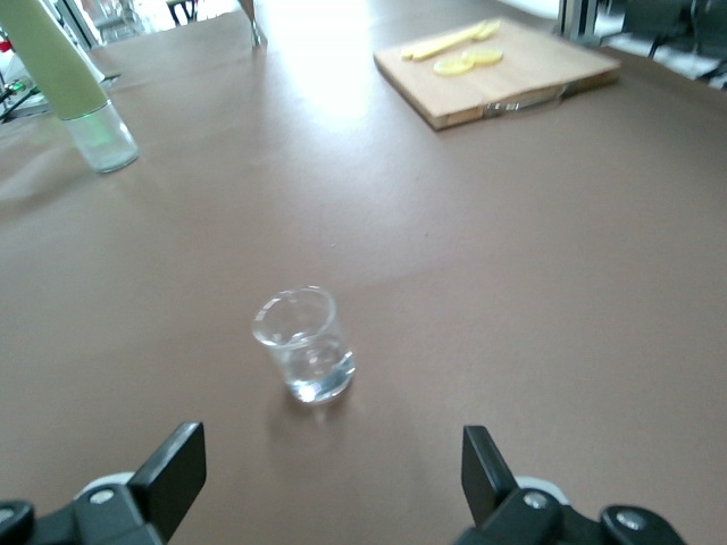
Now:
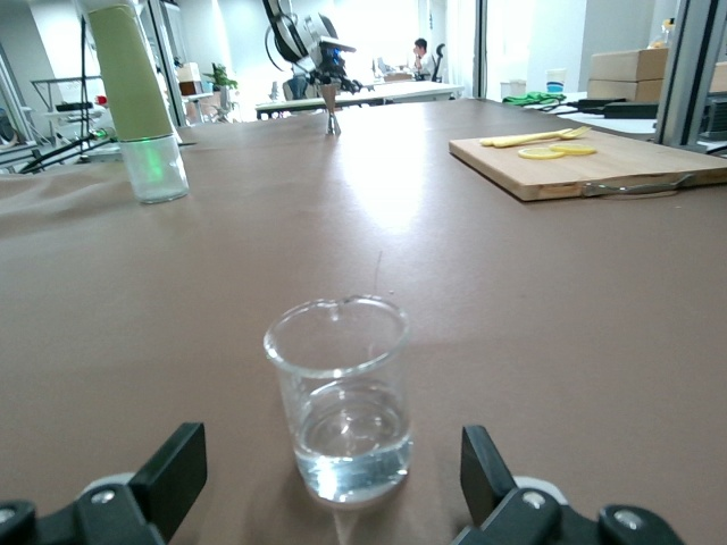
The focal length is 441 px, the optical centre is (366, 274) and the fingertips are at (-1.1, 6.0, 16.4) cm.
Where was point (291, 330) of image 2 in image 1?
[267, 313]
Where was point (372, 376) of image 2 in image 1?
[322, 335]
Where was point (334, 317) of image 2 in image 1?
[293, 299]
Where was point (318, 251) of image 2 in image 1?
[272, 211]
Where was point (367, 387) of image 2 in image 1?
[322, 335]
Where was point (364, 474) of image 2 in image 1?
[328, 382]
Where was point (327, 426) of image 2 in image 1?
[302, 362]
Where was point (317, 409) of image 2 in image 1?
[293, 353]
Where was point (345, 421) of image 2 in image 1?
[312, 356]
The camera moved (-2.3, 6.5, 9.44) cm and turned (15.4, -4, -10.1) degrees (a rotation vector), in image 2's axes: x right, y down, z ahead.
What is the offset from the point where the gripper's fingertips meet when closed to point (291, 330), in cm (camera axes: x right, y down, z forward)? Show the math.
In image 1: (267, 313)
Lens distortion: small
Without the rotation = (267, 313) rotated by (-15.4, 4, 10.1) degrees = (278, 420)
Disparity in y = 420 − 330 = 90 px
Pixels from centre = 420 − 274 = 146 px
Depth = (focal length × move down − pixels from centre × move ahead) / disparity = (441 × 6.5 − 146 × 9.44) / 90 = (2866.5 − 1378.24) / 90 = 1488.26 / 90 = 16.5 cm
Right of the camera = (x − centre x) × depth / focal length = (291 − 366) × 16.5 / 441 = -2.8 cm
Down from the camera = (y − centre y) × depth / focal length = (330 − 274) × 16.5 / 441 = 2.1 cm
From the fingertips = (right, down, depth) − fingertips = (-2.8, 2.1, 16.5) − (-1.1, 6.0, 16.4) = (-1.7, -3.9, 0.1) cm
Between the fingers? no
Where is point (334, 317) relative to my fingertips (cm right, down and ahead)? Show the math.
In image 1: (293, 299)
Lens distortion: small
Without the rotation = (293, 299) rotated by (-15.4, 4, 10.1) degrees = (307, 410)
Disparity in y = 410 − 317 = 93 px
Pixels from centre = 410 − 274 = 136 px
Depth = (focal length × move down − pixels from centre × move ahead) / disparity = (441 × 6.5 − 136 × 9.44) / 93 = (2866.5 − 1283.84) / 93 = 1582.66 / 93 = 17.0 cm
Right of the camera = (x − centre x) × depth / focal length = (334 − 366) × 17.0 / 441 = -1.2 cm
Down from the camera = (y − centre y) × depth / focal length = (317 − 274) × 17.0 / 441 = 1.7 cm
From the fingertips = (right, down, depth) − fingertips = (-1.2, 1.7, 17.0) − (-1.1, 6.0, 16.4) = (-0.1, -4.3, 0.6) cm
Between the fingers? no
